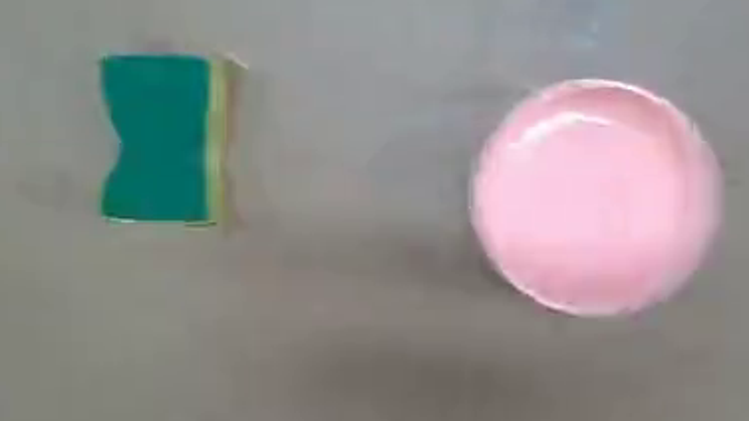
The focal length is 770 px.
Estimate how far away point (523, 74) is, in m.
0.49
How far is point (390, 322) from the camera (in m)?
0.51
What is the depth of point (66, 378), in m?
0.52
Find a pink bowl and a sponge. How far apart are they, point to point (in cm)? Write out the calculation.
Pink bowl: at (599, 197), depth ≈ 48.2 cm
Sponge: at (165, 138), depth ≈ 46.6 cm
Difference across the image ≈ 26.8 cm
Depth difference = 48.2 − 46.6 = 1.6 cm
Straight-line distance = √(difference across the image² + depth difference²) = √(26.8² + 1.6²) = 26.8 cm
